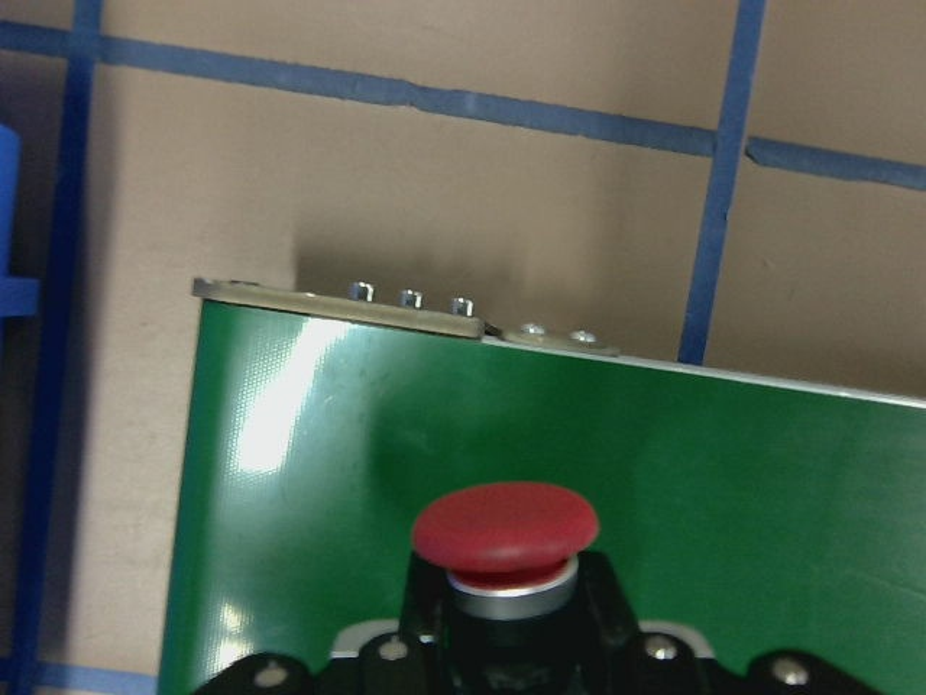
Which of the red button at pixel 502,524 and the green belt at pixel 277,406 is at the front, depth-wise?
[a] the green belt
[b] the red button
b

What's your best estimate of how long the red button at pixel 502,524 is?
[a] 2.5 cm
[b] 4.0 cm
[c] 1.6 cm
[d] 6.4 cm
b

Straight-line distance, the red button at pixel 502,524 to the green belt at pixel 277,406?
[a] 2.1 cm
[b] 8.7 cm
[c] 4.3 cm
b

